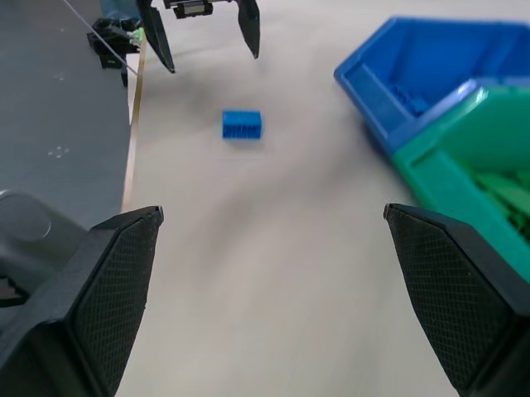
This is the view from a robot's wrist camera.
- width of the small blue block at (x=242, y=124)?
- 31 millimetres.
